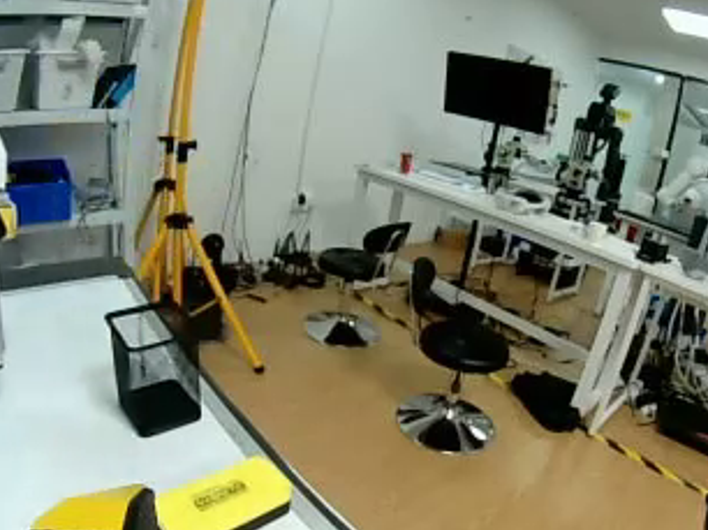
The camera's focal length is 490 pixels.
### How far away does the black box near column 151, row 369 sit from the point where this was shot? Give it in feet. Leave out the unit.
1.3

### So which is further, the spot at column 248, row 234 or the spot at column 611, row 160?
spot at column 611, row 160

### Could you check which is nearer to the camera, the spot at column 554, row 230 or the spot at column 549, row 98?
spot at column 554, row 230

### is the spot at column 338, row 396 nearer to camera compared to the spot at column 230, row 79
Return a boolean.
true

### Give me the range from the camera to the spot at column 220, row 35. Give it in feet. Leave out the unit.
7.8

### what's the real distance the spot at column 611, row 160 to the spot at column 248, row 234
Give it in feet. Leave out the unit.
9.4

